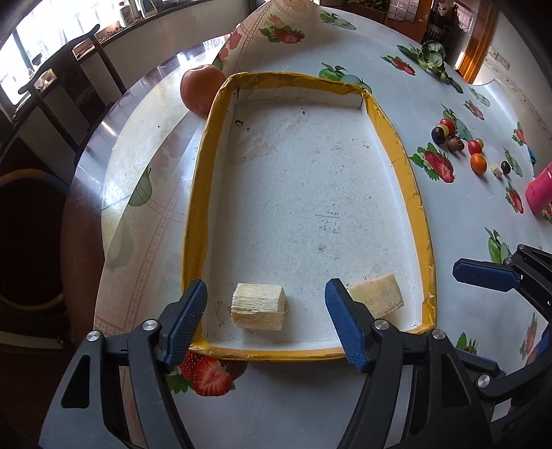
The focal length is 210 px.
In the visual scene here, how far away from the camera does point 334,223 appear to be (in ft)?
0.601

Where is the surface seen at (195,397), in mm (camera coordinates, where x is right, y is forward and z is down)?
(-60, 132, 146)

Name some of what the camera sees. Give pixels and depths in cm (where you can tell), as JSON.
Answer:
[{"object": "leafy green vegetable", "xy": [431, 57]}, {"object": "large orange-red fruit", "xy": [200, 88], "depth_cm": 21.9}, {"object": "pink container", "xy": [540, 192]}]

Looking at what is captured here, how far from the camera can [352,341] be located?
7.3 cm

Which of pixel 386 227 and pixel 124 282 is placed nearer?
pixel 124 282

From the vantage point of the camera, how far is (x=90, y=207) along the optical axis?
0.247m

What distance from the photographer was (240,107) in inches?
9.69

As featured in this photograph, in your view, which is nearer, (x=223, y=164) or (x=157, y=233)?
(x=157, y=233)

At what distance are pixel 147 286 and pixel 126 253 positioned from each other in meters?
0.034

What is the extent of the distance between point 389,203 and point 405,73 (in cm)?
33.9

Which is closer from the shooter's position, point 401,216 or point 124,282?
point 124,282

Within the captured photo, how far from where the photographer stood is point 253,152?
21.7cm

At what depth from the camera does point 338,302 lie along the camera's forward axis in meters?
0.093

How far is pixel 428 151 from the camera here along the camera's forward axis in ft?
0.740

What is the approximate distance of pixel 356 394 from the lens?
126 mm

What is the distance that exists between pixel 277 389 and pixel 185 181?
22.1cm

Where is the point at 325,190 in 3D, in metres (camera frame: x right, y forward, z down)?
(0.057, 0.198, -0.035)

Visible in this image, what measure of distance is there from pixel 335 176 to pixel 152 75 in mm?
553
